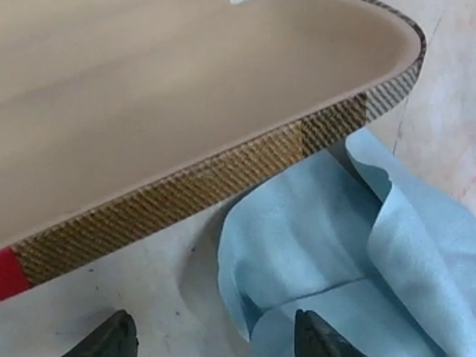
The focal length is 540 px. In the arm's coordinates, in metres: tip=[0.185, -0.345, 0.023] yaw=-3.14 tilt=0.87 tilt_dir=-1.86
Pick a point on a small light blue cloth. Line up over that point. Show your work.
Small light blue cloth: at (377, 251)
Going straight down, the gripper lands at: (203, 319)
Error right in the image ~ 0.037 m
Error up in the image ~ 0.021 m
Image right, in the arm's axes = (cos(yaw), sin(yaw)) = (cos(-3.14), sin(-3.14)) = (-1.000, -0.002)
Image up, in the arm's axes = (-sin(yaw), cos(yaw)) = (0.002, -1.000)
Move = error right * image right + error up * image up = 0.037 * (-1.000, -0.002) + 0.021 * (0.002, -1.000) = (-0.037, -0.021) m
Goal = tip + move = (0.185, -0.345) + (-0.037, -0.021) = (0.148, -0.366) m
Length of the move = sqrt((-0.037)**2 + (-0.021)**2) = 0.043 m
Lined up already (within 0.02 m)? 0.043 >= 0.02, so no
